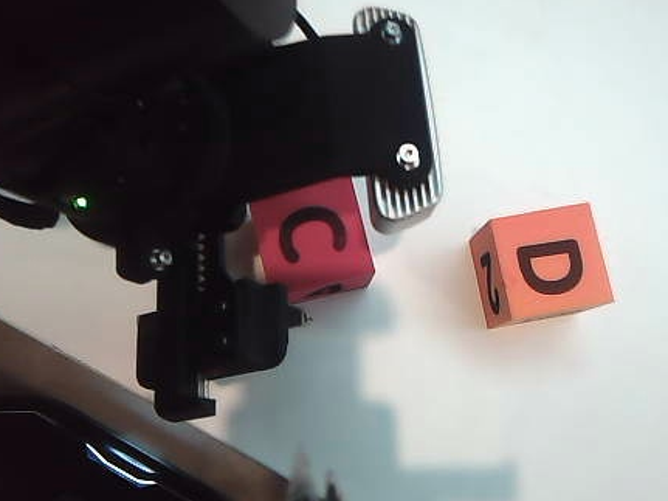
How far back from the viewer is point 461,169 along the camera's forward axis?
15.52 inches

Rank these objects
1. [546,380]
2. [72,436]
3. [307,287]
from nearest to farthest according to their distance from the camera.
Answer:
1. [307,287]
2. [546,380]
3. [72,436]

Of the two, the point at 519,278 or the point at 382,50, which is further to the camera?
the point at 519,278

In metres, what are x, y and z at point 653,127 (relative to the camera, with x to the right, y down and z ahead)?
(0.188, -0.072, 0.402)

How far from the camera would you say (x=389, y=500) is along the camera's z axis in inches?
14.23

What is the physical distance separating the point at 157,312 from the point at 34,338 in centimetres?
16.6

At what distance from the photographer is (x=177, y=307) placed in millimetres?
234

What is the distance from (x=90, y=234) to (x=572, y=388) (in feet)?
0.865

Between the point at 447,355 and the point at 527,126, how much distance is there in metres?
0.141

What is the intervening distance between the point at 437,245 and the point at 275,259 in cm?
10.1

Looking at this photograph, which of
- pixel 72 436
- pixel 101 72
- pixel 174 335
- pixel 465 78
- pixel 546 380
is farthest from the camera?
pixel 72 436

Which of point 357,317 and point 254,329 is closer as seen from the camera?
point 254,329

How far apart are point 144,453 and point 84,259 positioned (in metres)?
0.739

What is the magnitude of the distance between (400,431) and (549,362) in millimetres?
89

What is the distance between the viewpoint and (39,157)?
192 millimetres

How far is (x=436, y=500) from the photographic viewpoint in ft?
1.188

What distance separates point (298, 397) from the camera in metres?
0.369

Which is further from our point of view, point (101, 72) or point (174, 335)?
point (174, 335)

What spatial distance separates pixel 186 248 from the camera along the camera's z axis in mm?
236

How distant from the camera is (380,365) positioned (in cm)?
37.4

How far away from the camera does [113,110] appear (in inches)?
7.57

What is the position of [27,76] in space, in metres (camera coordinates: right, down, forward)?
(-0.063, -0.036, 0.149)

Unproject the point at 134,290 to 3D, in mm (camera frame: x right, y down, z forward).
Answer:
(-103, 21, 376)
